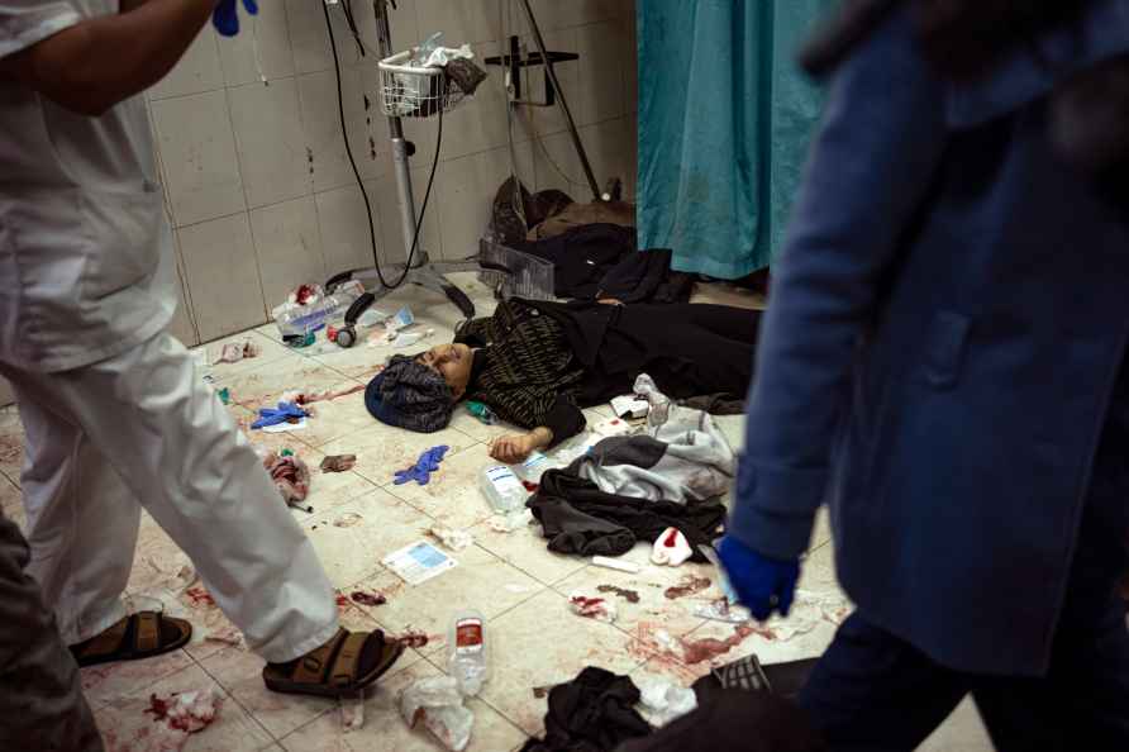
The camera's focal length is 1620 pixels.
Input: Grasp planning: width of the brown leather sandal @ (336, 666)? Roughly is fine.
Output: 0.1m.
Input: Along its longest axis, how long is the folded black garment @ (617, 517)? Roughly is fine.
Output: 0.4m.
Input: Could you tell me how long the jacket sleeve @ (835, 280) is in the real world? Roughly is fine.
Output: 0.7m.
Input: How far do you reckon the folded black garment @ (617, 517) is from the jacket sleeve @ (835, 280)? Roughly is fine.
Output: 1.4m.
